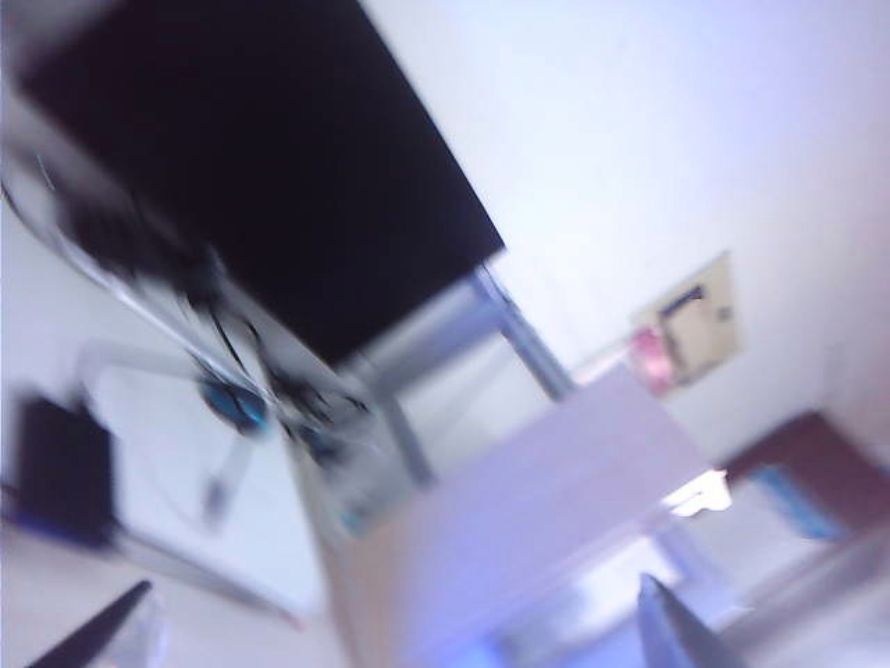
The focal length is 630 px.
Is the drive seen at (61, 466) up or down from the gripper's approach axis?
Down.
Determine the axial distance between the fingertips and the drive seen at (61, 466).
27.0 cm.
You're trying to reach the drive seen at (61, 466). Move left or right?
Left.
